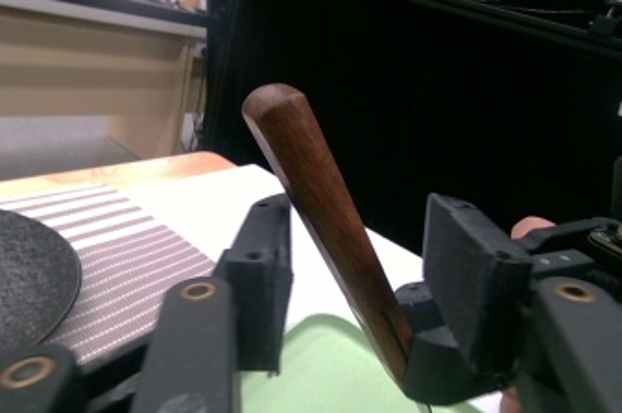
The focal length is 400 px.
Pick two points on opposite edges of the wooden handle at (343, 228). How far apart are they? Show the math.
Actual size: about 1.4 cm
Edges: (316, 244), (360, 219)
Size in the image = sqrt((360 - 316)^2 + (244 - 219)^2) = 51 px
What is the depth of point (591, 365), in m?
0.056
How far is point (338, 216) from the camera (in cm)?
10.8
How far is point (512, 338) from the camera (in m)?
0.083
